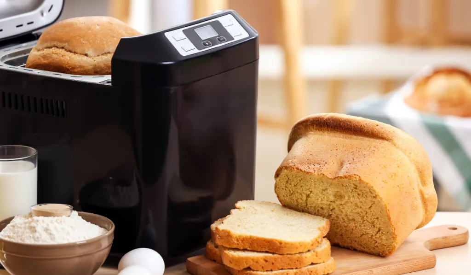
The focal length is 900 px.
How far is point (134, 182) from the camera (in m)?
0.989
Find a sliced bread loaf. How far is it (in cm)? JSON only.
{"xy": [358, 180], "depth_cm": 100.5}
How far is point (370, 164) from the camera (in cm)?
102.0
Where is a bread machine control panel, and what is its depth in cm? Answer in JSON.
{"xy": [206, 35], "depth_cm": 102.8}
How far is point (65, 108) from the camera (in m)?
1.007
